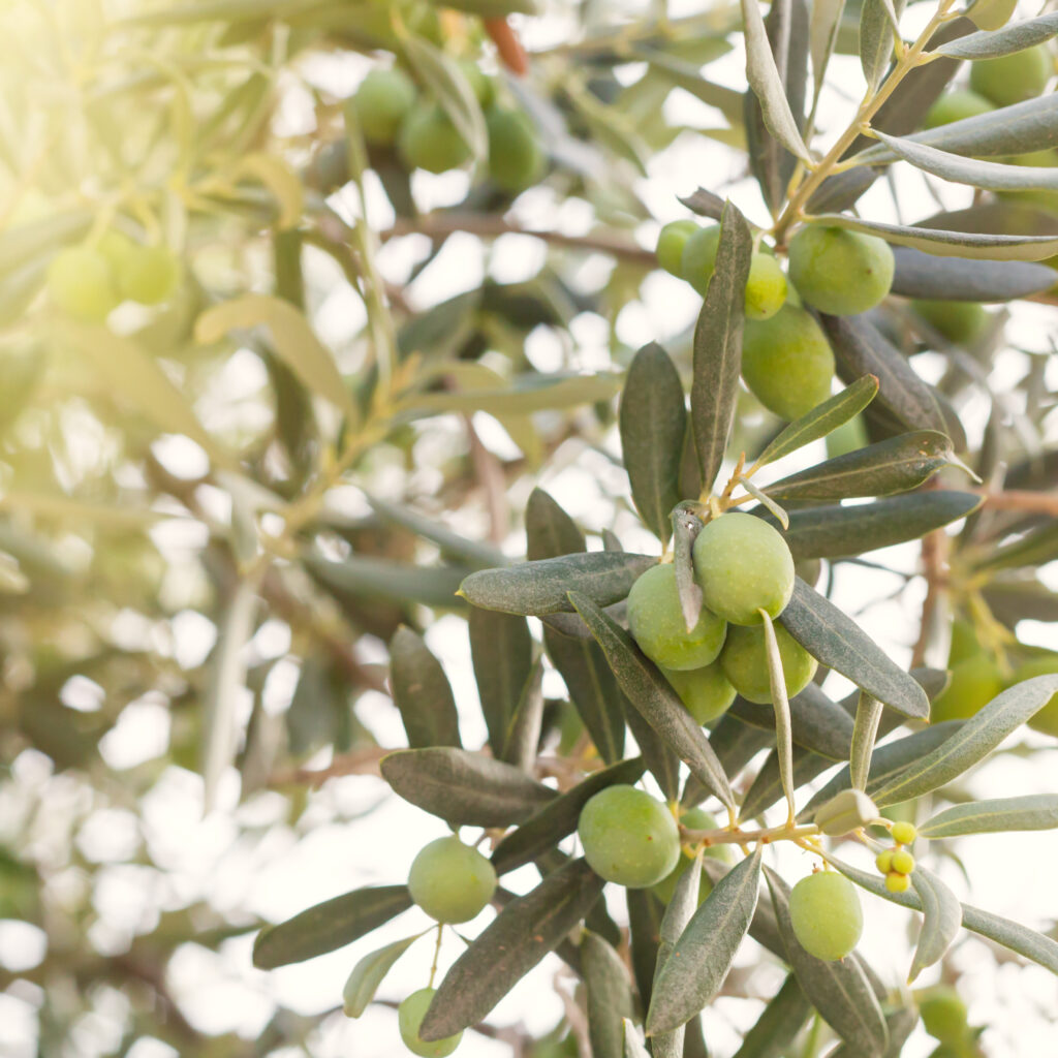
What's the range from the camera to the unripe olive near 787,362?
32.2 cm

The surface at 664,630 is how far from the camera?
27.8 cm

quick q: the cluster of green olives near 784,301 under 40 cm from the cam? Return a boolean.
true

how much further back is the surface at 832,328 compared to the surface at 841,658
5.8 cm

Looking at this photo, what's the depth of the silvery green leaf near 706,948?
27.7 cm

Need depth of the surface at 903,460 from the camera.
29.5 cm

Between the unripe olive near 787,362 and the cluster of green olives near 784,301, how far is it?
1.3 cm

